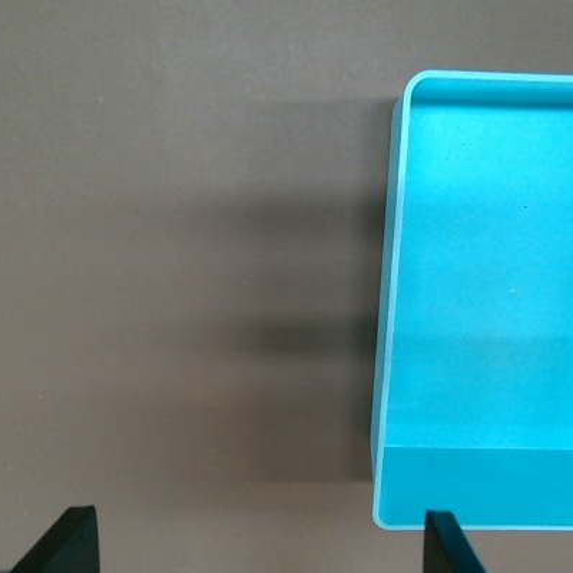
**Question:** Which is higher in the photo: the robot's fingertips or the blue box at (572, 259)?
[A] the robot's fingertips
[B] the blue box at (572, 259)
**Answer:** B

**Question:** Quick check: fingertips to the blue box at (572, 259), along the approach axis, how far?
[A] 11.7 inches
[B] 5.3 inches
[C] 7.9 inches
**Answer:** A

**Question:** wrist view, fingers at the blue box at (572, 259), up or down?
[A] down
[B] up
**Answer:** B

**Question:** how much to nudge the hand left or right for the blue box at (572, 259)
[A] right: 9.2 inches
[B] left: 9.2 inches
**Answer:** A

